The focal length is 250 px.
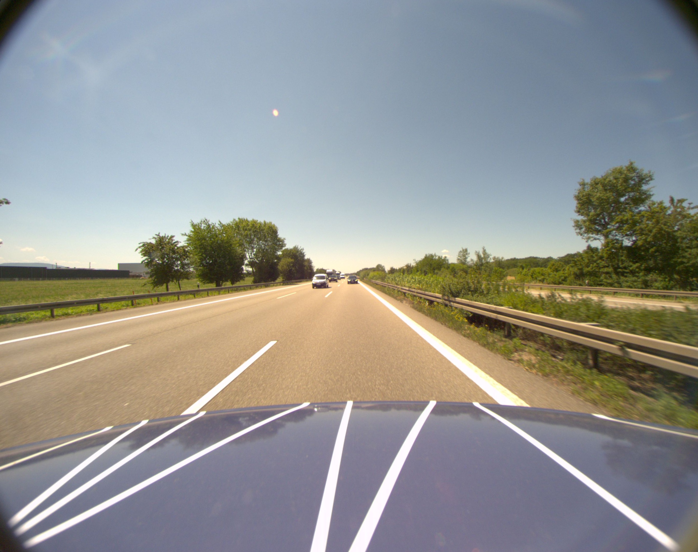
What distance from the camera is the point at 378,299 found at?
16.5 m

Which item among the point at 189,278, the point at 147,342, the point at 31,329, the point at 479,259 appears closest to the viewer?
the point at 147,342

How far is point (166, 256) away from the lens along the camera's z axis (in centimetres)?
2555

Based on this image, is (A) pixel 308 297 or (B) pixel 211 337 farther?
(A) pixel 308 297

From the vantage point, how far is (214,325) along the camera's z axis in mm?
8732

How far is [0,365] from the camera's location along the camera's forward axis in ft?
16.8

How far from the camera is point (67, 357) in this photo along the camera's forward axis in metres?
5.56

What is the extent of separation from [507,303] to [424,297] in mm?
4918

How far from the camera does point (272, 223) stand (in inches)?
2064

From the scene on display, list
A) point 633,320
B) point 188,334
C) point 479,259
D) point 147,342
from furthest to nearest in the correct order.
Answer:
point 479,259, point 188,334, point 147,342, point 633,320

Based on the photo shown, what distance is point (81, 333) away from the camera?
8.09 m

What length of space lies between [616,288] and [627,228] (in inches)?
211

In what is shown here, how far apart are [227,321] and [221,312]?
2.93 m

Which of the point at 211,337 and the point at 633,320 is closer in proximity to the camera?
the point at 633,320

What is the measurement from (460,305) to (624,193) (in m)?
27.8

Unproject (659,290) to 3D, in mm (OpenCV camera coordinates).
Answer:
(25067, 991, 19899)

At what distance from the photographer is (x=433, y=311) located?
1084cm

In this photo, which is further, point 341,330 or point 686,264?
point 686,264

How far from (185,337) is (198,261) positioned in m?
29.7

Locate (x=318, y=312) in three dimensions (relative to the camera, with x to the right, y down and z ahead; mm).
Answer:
(-1427, 1509, 10966)

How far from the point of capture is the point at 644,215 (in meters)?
20.2

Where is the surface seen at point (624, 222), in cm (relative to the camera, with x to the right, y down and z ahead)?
(2433, -500, 2173)

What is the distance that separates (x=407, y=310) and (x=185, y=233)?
3469 centimetres
